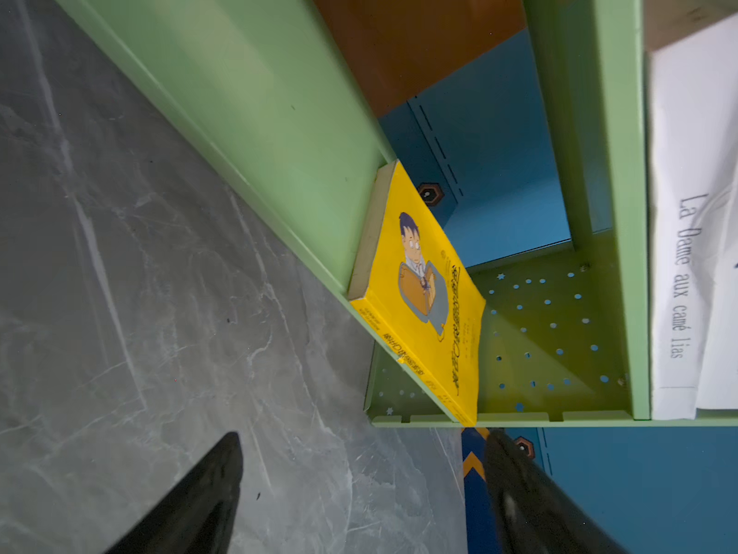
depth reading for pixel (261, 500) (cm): 25.5
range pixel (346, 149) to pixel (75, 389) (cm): 22.5
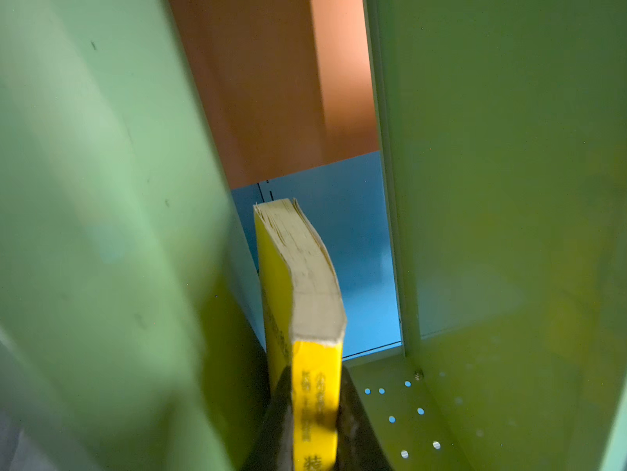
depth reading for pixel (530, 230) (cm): 10.2
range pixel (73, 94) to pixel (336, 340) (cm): 10.1
